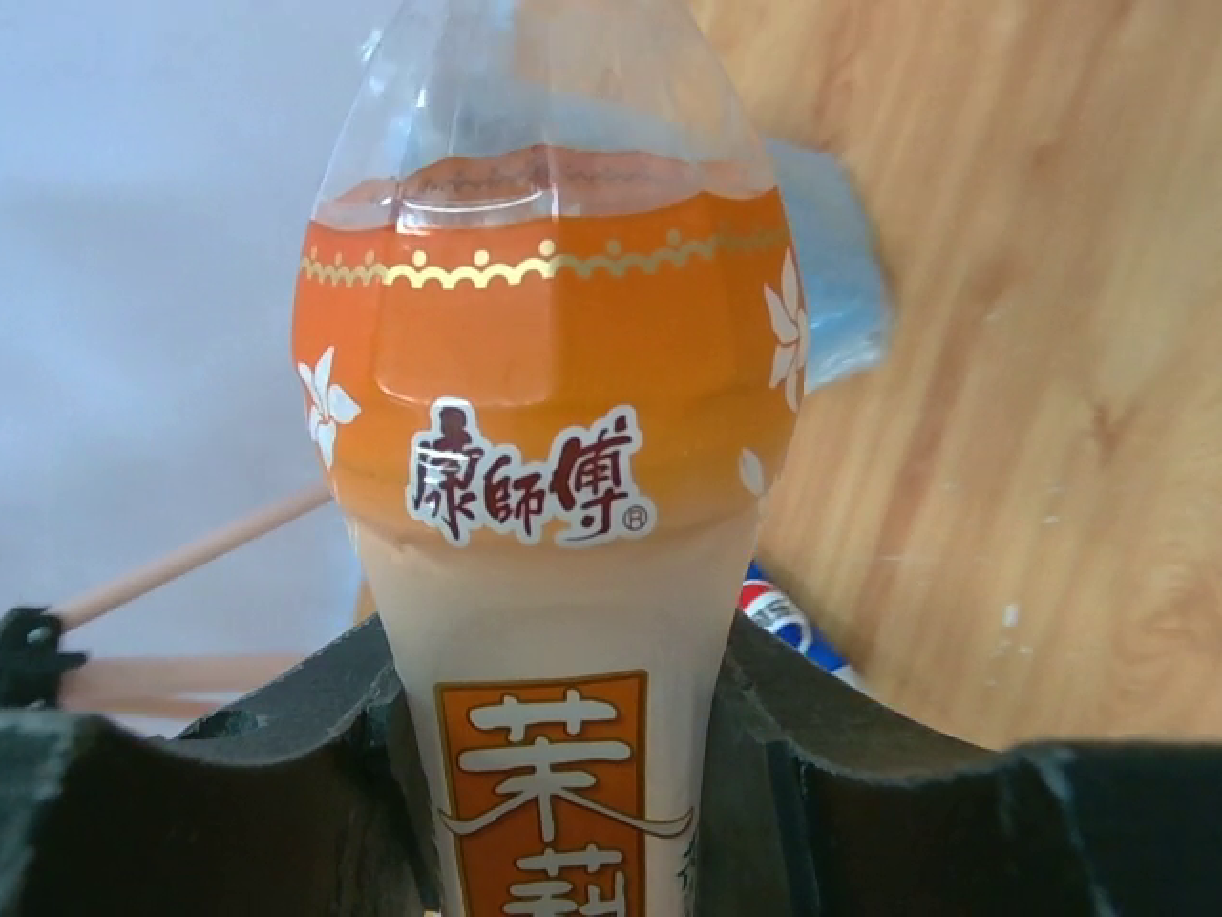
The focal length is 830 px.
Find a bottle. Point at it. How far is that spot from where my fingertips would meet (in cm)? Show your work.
Where the fingertips would meet: pixel (566, 563), depth ≈ 14.9 cm
Bottle: pixel (550, 335), depth ≈ 6.7 cm
Ahead = object depth − fingertip depth = 6.7 − 14.9 = -8.2 cm
Right of the fingertips ≈ 0.0 cm
Down from the fingertips ≈ -2.8 cm
Total distance = √(ahead² + right² + down²) = √((-8.2)² + 0.0² + (-2.8)²) = 8.7 cm
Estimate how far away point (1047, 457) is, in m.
0.303
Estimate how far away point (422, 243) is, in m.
0.069
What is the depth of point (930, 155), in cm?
35.1
